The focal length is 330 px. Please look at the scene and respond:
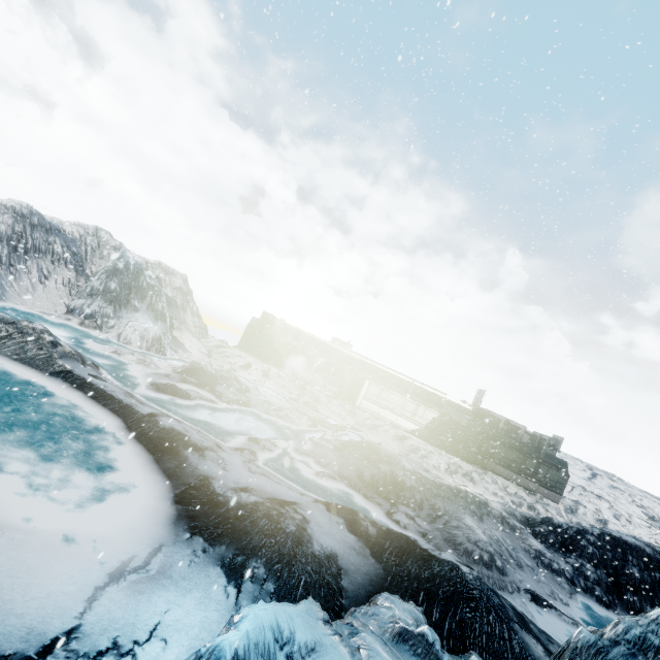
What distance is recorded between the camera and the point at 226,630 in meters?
4.62

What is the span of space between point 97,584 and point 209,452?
5.21 metres

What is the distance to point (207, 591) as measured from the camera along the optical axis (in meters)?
5.71

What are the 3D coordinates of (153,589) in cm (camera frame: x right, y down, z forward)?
(-288, 423, 538)

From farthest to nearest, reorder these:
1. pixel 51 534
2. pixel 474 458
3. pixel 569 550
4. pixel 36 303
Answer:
pixel 474 458, pixel 36 303, pixel 569 550, pixel 51 534

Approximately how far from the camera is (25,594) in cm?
454

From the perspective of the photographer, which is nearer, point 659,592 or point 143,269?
point 659,592

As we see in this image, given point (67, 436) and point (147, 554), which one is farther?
point (67, 436)

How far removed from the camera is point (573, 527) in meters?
17.1

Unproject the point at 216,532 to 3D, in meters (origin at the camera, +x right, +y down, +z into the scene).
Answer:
(-2.42, 4.30, 7.00)

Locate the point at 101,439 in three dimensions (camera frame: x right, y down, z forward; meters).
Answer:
(-6.40, 3.08, 9.25)

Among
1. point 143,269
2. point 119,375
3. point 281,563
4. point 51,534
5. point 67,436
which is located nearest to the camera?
point 51,534

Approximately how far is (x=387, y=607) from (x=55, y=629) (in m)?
5.40

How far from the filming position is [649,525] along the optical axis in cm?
3319

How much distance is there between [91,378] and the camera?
12.1 metres

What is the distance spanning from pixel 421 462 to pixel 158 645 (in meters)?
22.2

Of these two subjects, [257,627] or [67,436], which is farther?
[67,436]

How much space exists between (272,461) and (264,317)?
2614cm

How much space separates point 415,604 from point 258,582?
139 inches

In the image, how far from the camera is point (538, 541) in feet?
51.5

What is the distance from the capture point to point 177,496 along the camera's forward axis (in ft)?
26.0

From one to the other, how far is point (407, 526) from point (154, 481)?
900cm

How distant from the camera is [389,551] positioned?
8625mm
